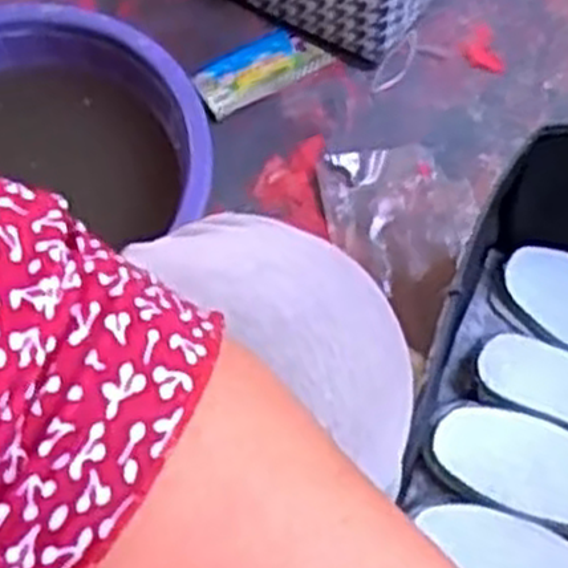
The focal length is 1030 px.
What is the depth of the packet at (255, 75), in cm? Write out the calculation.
Edges: (204, 104), (318, 46)
Actual size ~ 11.7 cm
Apparent size = sqrt((318 - 204)**2 + (104 - 46)**2) = 128 px
Depth = focal length * actual size / apparent size = 1030 * 11.7 / 128 = 94.1 cm
